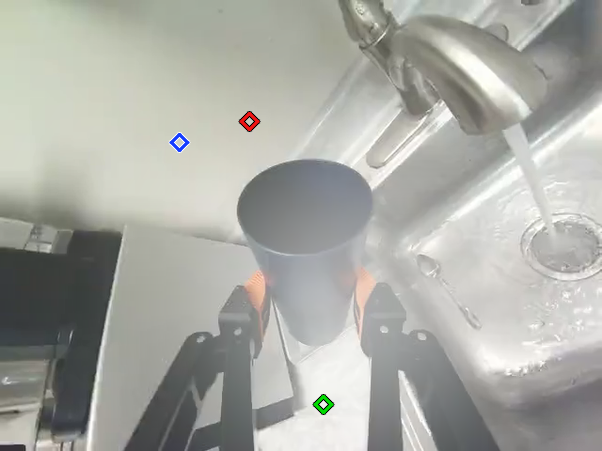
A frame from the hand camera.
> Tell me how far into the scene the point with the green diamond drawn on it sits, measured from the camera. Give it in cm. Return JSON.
{"result_cm": 39.6}
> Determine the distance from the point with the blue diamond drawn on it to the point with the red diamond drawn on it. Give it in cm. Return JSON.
{"result_cm": 13.3}
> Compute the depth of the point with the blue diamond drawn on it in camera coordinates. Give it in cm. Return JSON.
{"result_cm": 40.6}
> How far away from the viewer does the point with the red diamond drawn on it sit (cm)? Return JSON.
{"result_cm": 41.4}
